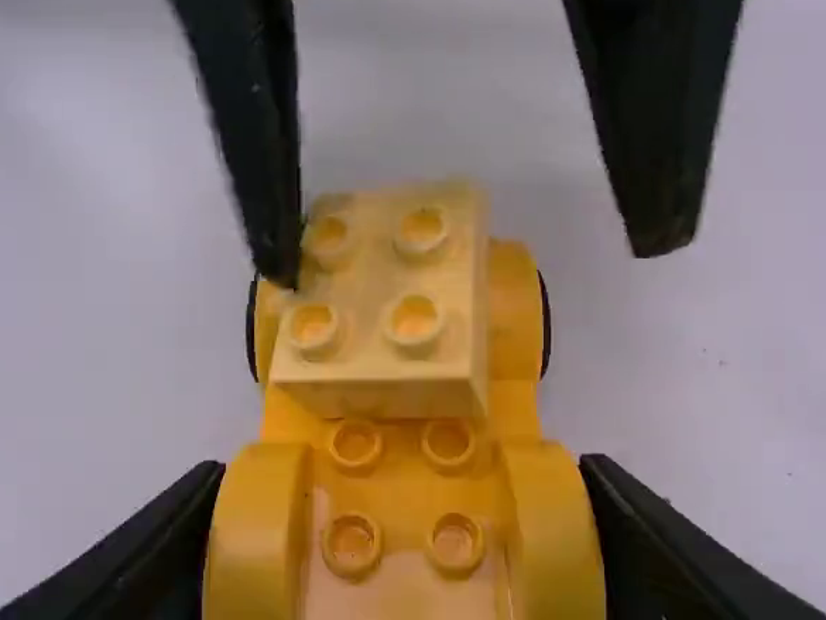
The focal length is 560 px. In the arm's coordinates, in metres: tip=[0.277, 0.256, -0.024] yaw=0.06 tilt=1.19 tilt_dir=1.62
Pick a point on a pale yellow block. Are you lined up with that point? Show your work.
Pale yellow block: at (380, 295)
Where the gripper would land if lowered straight down: (406, 490)
Offset right in the picture ≈ -0.005 m
Offset up in the picture ≈ 0.023 m
Picture right, in the arm's axes = (cos(yaw), sin(yaw)) = (cos(0.06), sin(0.06)) = (0.998, 0.060)
Picture up, in the arm's axes = (-sin(yaw), cos(yaw)) = (-0.060, 0.998)
Move = offset right * picture right + offset up * picture up = -0.005 * (0.998, 0.060) + 0.023 * (-0.060, 0.998) = (-0.006, 0.023) m
Target = tip + move = (0.277, 0.256) + (-0.006, 0.023) = (0.271, 0.279) m
Length of the move = sqrt((-0.006)^2 + 0.023^2) = 0.024 m
Lined up (within 0.02 m)? 0.024 >= 0.02, so no
